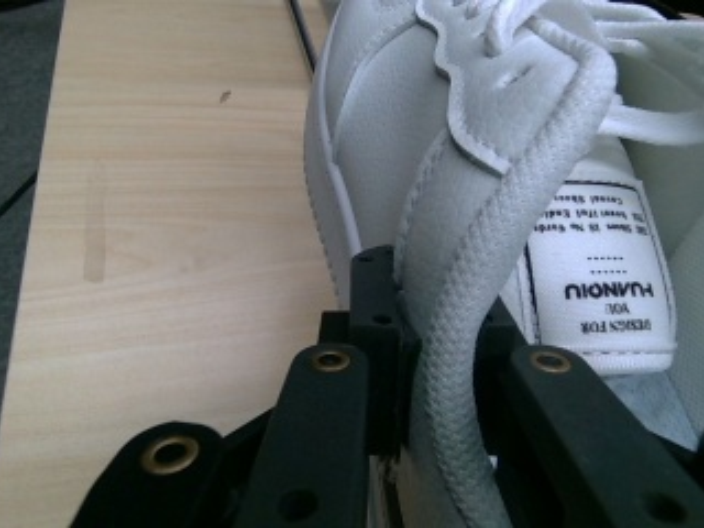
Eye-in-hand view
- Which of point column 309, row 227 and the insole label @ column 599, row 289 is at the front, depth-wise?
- Pretty sure it's the insole label @ column 599, row 289.
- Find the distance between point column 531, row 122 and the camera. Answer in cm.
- Its depth is about 8.4 centimetres.
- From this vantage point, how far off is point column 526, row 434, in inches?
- Point column 526, row 434 sits about 2.5 inches away.
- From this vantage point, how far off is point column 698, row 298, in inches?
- Around 4.9 inches.
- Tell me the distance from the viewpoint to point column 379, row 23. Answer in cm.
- About 15.6 centimetres.
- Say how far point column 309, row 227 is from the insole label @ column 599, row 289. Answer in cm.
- Somewhere around 19.7 centimetres.
